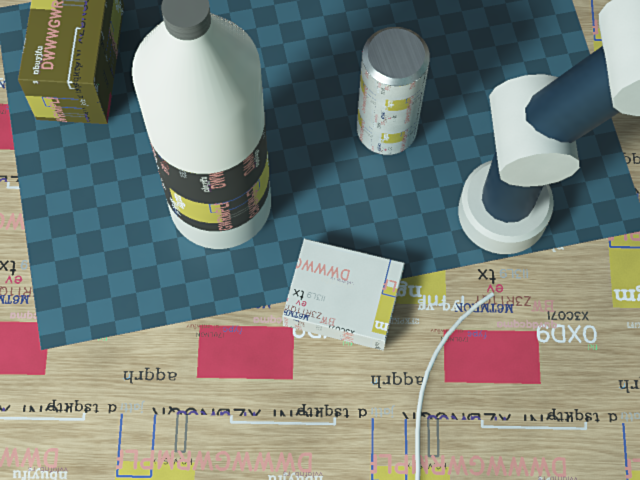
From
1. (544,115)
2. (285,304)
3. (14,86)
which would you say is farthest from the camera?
(14,86)

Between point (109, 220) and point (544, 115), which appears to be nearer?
point (544, 115)

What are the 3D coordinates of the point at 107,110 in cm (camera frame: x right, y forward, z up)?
(-18.8, 107.4, 11.4)

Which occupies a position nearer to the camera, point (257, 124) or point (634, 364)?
point (257, 124)

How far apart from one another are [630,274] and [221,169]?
1.223 ft

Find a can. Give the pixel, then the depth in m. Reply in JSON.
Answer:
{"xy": [391, 89], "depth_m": 0.954}

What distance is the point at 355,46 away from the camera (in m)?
1.109

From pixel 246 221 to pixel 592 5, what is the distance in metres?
0.394

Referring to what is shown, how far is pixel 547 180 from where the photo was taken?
908 millimetres

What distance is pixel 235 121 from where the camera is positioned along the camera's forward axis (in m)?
0.835

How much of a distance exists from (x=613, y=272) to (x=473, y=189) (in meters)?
0.140

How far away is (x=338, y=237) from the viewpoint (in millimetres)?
1041

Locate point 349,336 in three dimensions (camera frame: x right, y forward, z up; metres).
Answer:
(0.024, 0.992, -0.079)

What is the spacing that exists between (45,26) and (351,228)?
0.311 meters

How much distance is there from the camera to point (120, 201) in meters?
1.052

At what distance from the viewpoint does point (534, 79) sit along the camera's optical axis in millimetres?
884

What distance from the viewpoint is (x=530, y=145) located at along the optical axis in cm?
86.7

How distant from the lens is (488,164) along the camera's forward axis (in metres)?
1.029
